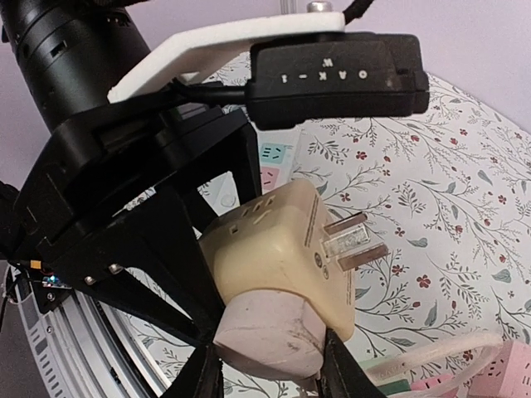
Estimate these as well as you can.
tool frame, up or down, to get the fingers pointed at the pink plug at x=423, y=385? down
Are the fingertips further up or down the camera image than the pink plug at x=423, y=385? up
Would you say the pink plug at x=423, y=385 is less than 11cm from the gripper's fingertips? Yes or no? no
